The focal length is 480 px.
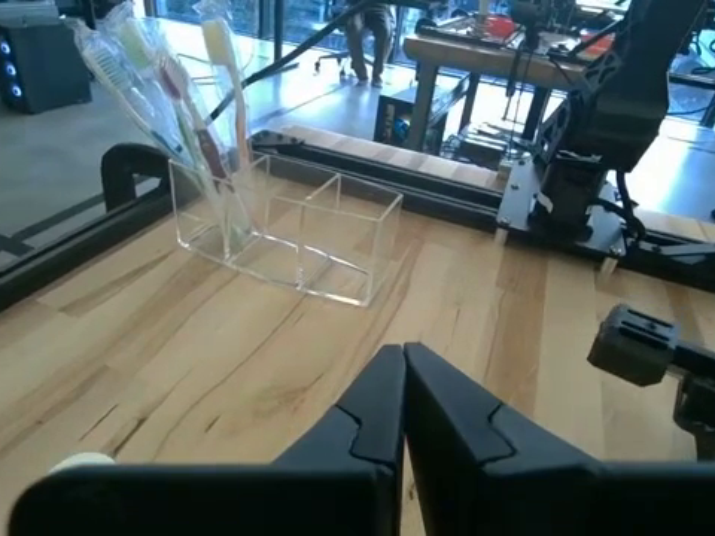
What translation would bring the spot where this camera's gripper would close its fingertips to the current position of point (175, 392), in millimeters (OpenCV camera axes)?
(-122, 56, 184)

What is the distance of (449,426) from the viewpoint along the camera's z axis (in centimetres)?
6.9

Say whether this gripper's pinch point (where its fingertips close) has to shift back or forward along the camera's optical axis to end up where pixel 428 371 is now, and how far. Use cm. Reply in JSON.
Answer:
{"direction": "back", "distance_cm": 2.1}

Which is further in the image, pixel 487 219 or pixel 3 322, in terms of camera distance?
pixel 487 219

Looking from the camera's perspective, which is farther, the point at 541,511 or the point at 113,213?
the point at 113,213

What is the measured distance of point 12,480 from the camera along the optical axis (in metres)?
0.24

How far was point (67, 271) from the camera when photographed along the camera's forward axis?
1.243 ft

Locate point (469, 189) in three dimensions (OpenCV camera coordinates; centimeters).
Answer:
(12.9, -9.0, 55.4)

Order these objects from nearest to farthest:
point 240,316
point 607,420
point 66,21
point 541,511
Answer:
point 541,511
point 607,420
point 240,316
point 66,21

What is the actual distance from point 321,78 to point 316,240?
3.78 metres

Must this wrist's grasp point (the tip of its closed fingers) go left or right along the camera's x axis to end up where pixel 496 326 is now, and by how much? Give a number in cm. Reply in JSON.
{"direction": "right", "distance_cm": 9.9}

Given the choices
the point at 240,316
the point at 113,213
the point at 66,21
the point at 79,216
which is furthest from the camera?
the point at 66,21

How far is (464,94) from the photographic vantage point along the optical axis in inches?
103.96

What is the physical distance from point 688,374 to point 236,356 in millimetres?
260

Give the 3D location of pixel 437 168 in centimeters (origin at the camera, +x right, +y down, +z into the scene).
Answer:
(10.4, -12.9, 63.0)

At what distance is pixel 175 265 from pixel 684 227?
574mm

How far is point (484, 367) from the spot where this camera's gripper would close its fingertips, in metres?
0.25

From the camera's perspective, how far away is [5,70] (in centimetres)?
281.8

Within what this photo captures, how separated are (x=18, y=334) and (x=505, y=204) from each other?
44.7 centimetres

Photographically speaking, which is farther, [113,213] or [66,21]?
[66,21]

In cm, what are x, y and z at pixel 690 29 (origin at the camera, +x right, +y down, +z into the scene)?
(25.7, -18.4, 36.7)

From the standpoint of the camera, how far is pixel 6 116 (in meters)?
2.84

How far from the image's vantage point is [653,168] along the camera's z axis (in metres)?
3.24

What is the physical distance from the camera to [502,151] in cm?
255.4

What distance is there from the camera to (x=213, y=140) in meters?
0.35

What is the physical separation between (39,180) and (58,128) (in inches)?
28.02

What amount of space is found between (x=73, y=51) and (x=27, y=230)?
171.7 centimetres
